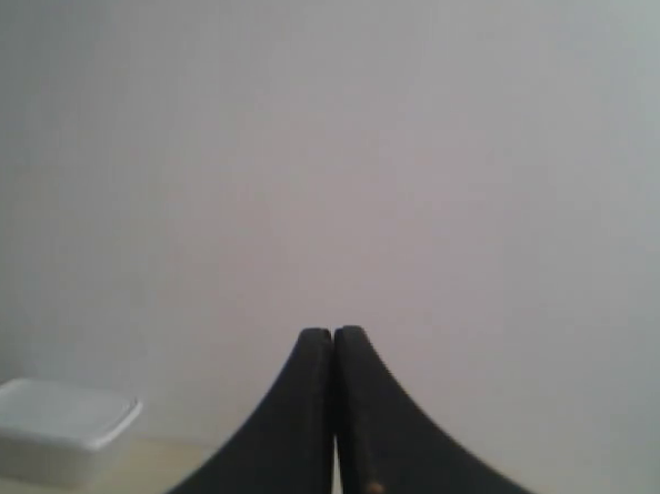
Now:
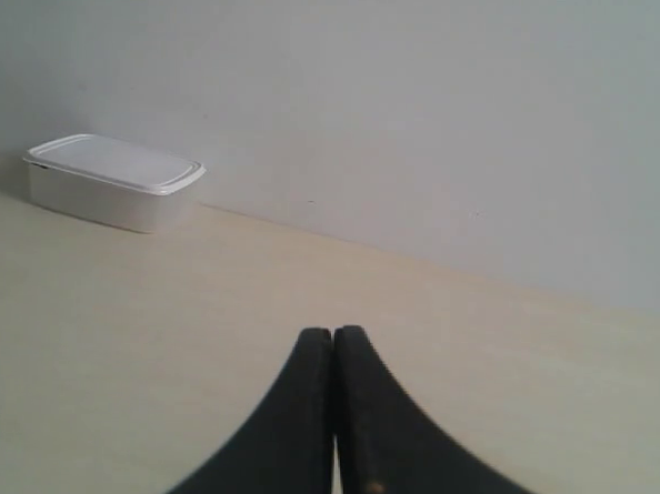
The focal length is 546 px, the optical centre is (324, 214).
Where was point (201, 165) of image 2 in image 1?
[138, 402]
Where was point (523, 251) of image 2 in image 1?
hidden
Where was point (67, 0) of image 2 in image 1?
[8, 257]
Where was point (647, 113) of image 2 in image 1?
[544, 326]
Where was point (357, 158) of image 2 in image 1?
hidden
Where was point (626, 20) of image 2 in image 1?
[509, 250]
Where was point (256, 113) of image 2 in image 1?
[191, 346]
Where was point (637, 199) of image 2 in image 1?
[553, 402]
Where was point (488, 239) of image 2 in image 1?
hidden
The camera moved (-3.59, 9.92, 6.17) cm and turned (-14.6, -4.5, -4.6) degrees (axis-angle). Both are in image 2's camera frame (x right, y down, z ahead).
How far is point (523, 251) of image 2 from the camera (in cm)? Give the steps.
Match in image 1: hidden, so can't triangulate
Estimated depth ≈ 68.9 cm
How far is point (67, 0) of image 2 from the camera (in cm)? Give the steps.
Match in image 1: (8, 257)
Lens distortion: small
With the camera's turn undone = (8, 257) rotated by (14.6, 4.5, 4.6) degrees = (61, 94)
Shift in y = 94 - 0 = 94 px
Pixels from centre = 94 - 214 = -120 px
Depth = (focal length * move down - pixels from centre * move ahead) / shift = (546 * 9.92 - (-120) * 6.17) / 94 = (5416.32 - (-740.4)) / 94 = 6156.72 / 94 = 65.5 cm
